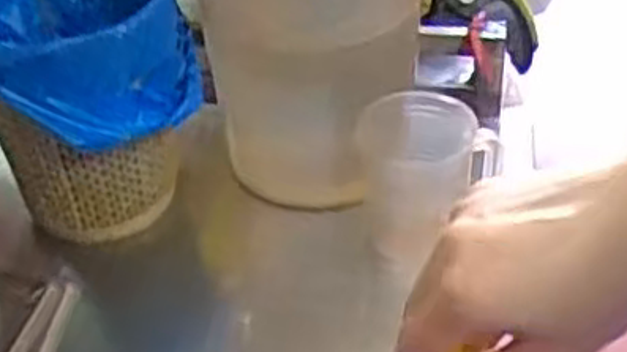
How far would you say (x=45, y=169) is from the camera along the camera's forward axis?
2.236 feet

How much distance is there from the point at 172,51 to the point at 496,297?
14.98 inches

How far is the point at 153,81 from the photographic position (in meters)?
0.679

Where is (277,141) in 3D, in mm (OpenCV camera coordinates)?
(-26, -25, 742)

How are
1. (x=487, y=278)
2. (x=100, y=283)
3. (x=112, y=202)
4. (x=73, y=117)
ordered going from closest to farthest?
(x=487, y=278) < (x=73, y=117) < (x=112, y=202) < (x=100, y=283)

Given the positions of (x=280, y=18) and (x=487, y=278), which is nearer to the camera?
(x=487, y=278)

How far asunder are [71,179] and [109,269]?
13.6 centimetres

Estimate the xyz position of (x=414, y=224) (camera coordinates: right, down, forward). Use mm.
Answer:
(67, 32, 691)

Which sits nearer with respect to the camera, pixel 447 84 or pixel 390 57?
pixel 390 57

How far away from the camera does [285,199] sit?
769 millimetres

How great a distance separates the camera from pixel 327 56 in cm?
69.0

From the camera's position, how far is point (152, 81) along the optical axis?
2.223 feet

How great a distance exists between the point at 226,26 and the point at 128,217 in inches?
6.17

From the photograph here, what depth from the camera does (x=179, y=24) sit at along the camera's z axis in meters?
0.681

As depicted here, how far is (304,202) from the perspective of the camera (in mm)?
769

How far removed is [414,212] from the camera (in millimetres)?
689

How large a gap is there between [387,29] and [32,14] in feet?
0.783

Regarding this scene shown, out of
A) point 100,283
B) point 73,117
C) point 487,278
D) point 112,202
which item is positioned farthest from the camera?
point 100,283

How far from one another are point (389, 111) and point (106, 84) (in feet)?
0.613

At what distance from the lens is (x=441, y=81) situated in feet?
2.867

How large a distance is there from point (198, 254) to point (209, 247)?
11 millimetres

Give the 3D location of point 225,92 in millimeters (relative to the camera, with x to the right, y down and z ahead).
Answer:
(-61, -57, 713)

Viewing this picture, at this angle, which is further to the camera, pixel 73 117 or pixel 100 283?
pixel 100 283
